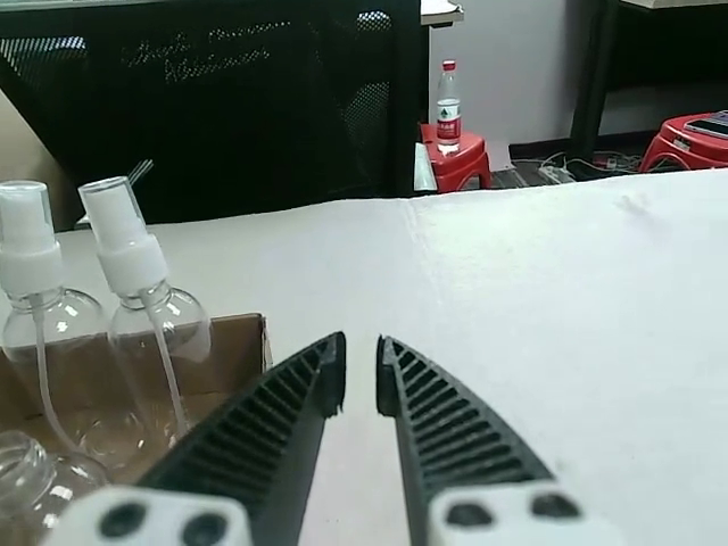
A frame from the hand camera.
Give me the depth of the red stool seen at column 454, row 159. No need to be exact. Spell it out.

One hundred forty-one centimetres.

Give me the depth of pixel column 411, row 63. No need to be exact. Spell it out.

Fifty-four centimetres.

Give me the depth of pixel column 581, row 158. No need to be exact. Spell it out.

Two hundred thirty-seven centimetres.

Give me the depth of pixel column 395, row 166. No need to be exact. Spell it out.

Sixty-four centimetres.

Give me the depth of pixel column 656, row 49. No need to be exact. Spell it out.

Two hundred nine centimetres.

